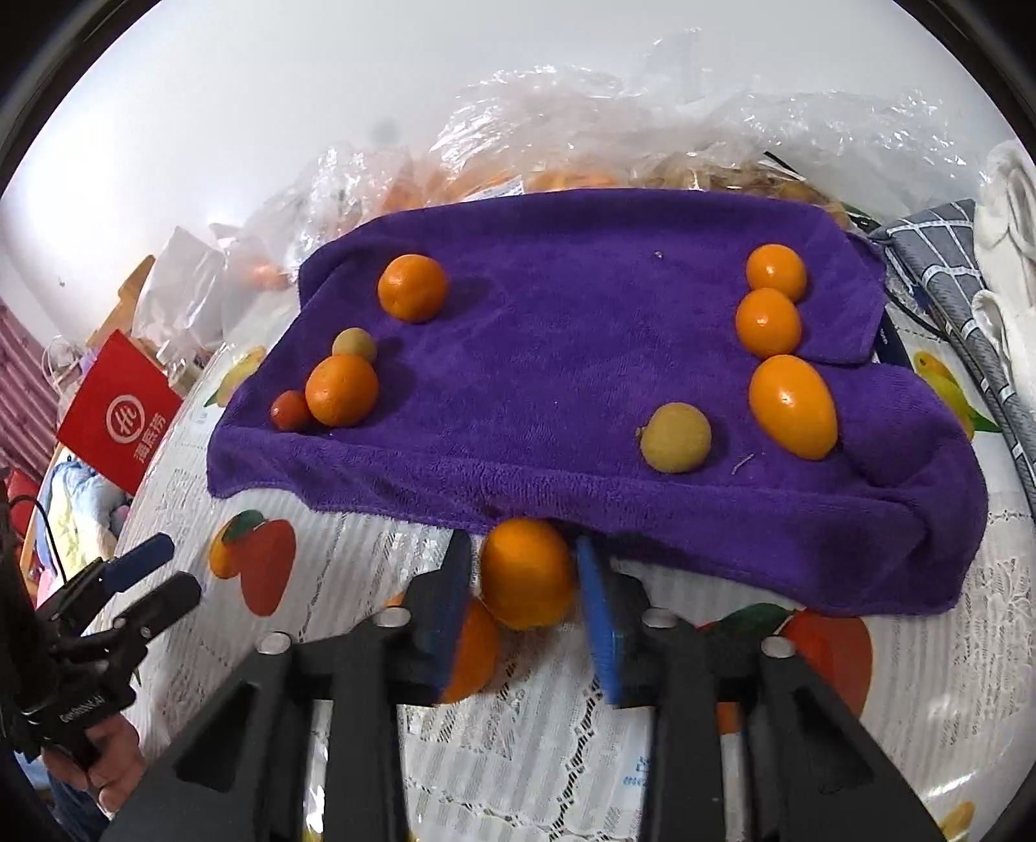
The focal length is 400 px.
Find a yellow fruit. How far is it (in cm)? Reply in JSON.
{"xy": [678, 434], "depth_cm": 12.7}
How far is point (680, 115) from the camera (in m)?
0.193
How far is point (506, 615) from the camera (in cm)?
10.8
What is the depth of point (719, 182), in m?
0.207
